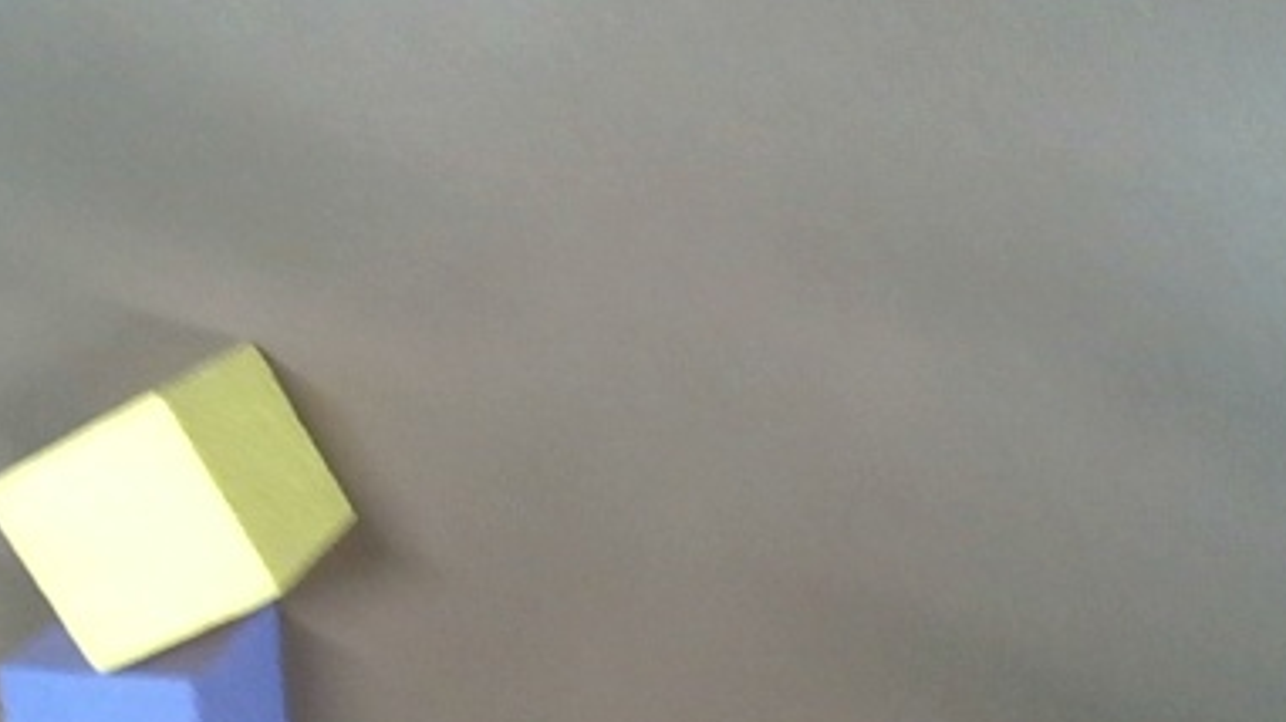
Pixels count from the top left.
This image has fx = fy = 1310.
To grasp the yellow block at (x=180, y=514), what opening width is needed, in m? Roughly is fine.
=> 0.08 m
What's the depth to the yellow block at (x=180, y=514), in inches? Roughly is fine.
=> 13 in
